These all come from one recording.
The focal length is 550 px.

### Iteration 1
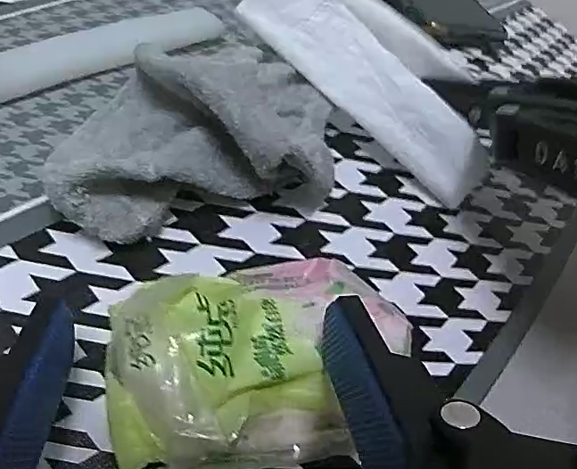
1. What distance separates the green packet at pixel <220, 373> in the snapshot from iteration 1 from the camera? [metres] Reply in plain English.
Close to 0.113 metres.

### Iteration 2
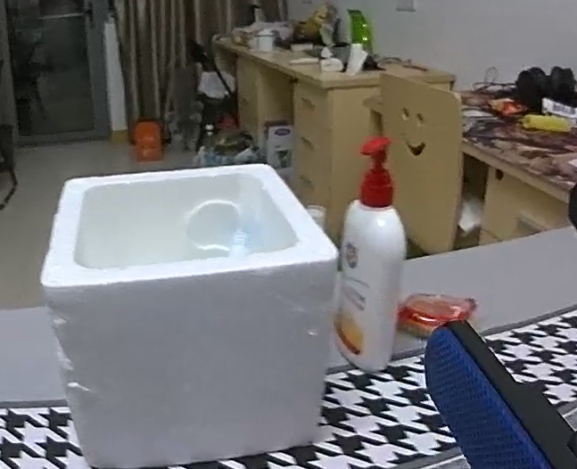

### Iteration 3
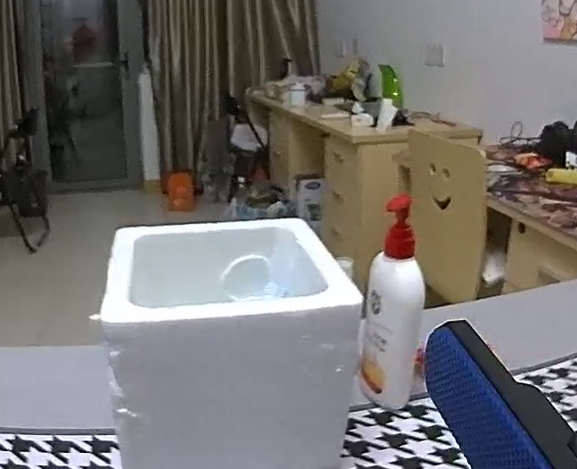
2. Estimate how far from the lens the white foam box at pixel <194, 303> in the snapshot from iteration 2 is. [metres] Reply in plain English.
The depth is 0.309 metres.
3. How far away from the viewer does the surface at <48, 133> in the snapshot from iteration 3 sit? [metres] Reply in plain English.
Estimated at 3.738 metres.
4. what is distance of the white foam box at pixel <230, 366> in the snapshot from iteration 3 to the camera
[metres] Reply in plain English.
Estimated at 0.358 metres.
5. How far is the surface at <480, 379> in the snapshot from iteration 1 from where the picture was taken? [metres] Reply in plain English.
Roughly 0.166 metres from the viewpoint.
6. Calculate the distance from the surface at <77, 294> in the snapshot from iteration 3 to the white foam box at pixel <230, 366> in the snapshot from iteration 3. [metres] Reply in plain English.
Looks like 2.175 metres.
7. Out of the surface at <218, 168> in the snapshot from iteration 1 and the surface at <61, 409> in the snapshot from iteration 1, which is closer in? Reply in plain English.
The surface at <61, 409> in the snapshot from iteration 1 is the nearer one.
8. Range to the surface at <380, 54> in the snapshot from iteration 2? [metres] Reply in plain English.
Its depth is about 2.582 metres.
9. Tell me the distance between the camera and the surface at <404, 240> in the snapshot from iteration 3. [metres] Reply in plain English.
It's about 0.466 metres away.
